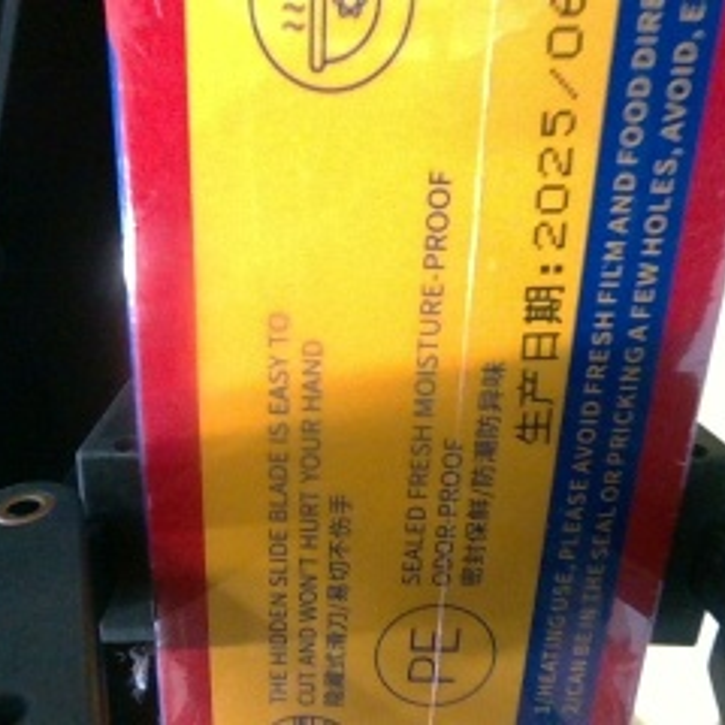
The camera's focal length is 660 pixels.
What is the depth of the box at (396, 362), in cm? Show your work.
Physical span: about 5.6 cm
Edges: (137, 362), (705, 362)
Apparent span = 705 - 137 = 568 px
Depth = focal length * physical span / apparent span = 660 * 5.6 / 568 = 6.5 cm
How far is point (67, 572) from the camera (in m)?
0.063
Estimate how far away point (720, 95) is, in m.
0.056
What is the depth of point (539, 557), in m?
0.072
